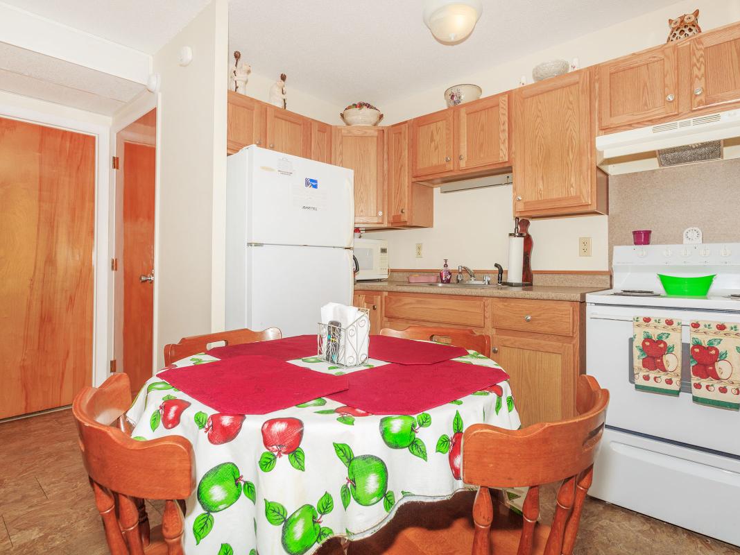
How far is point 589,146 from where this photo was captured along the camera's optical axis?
230 centimetres

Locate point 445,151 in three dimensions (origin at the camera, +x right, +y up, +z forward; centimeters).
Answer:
(55, 91, 297)

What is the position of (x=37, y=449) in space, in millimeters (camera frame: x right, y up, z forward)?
(-1908, -987, 2432)

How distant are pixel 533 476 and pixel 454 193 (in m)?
2.85

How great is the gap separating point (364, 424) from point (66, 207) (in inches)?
131

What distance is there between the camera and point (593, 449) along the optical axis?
0.69m

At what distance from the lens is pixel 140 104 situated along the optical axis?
9.81ft

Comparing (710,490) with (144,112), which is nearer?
(710,490)

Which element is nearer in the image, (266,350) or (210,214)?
(266,350)

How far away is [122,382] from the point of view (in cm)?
94

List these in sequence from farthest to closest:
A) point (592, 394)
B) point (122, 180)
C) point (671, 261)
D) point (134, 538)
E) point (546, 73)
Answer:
point (122, 180) → point (546, 73) → point (671, 261) → point (592, 394) → point (134, 538)

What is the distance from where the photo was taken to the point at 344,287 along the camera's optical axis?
8.94ft

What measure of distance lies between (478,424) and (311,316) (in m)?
1.97

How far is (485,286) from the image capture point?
280cm

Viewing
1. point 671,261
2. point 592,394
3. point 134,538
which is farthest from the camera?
point 671,261

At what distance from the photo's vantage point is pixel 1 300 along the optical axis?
2845mm

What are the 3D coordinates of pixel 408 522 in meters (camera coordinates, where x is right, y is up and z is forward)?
(0.13, -0.82, 1.38)

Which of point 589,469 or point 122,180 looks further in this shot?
point 122,180

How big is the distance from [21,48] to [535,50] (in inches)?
123

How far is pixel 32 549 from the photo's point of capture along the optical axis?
1.58 meters

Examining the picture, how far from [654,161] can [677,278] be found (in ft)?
2.69

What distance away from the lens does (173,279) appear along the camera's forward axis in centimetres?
263

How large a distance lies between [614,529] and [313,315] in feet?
5.82
